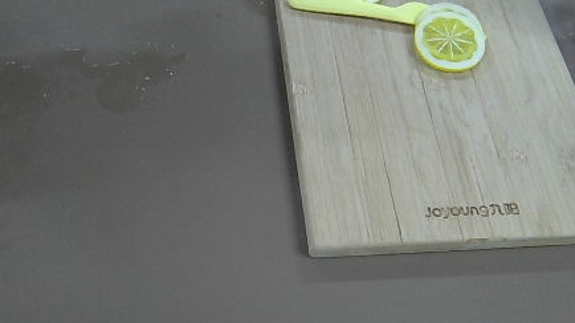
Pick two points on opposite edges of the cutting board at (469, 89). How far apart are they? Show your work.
True size ≈ 23.9 cm
Opposite edges: (287, 100), (573, 84)
Apparent size = √((573 - 287)² + (100 - 84)²) = 286 px
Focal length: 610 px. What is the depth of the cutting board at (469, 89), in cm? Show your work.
Depth = focal length · true size / apparent size = 610 · 23.9 / 286 = 51.0 cm
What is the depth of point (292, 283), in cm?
42.8
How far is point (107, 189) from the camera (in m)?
0.455
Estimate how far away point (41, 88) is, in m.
0.497
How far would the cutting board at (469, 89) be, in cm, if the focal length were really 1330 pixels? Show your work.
Depth = focal length · true size / apparent size = 1330 · 23.9 / 286 = 111.1 cm
